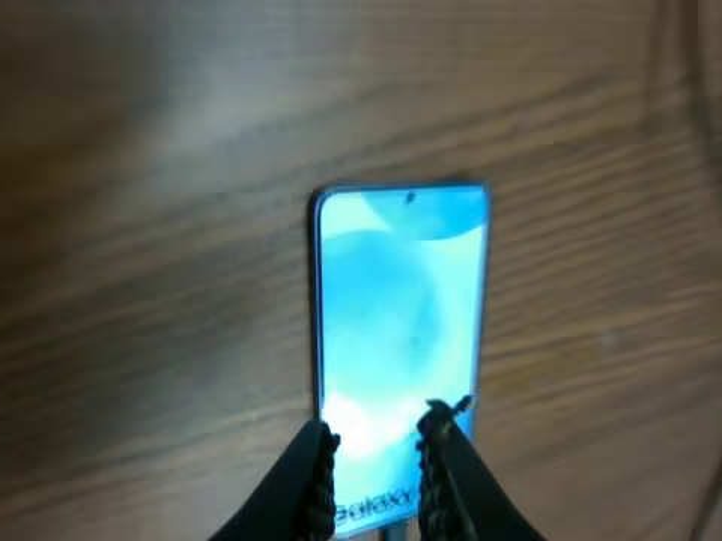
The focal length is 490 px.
- Does point (223, 131) fall at a range of less than 33 centimetres from the camera?
- Yes.
- what is distance of point (36, 259) to the camera
- About 15.2 centimetres.
- How much distance separates the camera from point (133, 229)?
- About 16.0 centimetres.
- Please verify whether the lens is less than 30 centimetres from point (95, 334).
- Yes.
- Distance to point (653, 445) exceeds distance to point (513, 395) by how much?
- About 6.3 centimetres.
